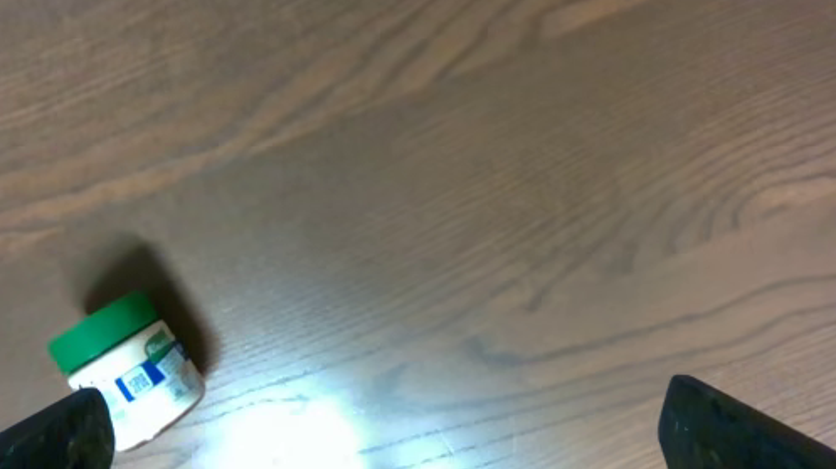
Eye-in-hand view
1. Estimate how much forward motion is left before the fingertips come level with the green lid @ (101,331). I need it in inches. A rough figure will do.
approximately 8 in
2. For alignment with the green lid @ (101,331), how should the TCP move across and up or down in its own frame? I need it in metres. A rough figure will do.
left: 0.17 m, down: 0.12 m
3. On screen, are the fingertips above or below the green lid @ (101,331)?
below
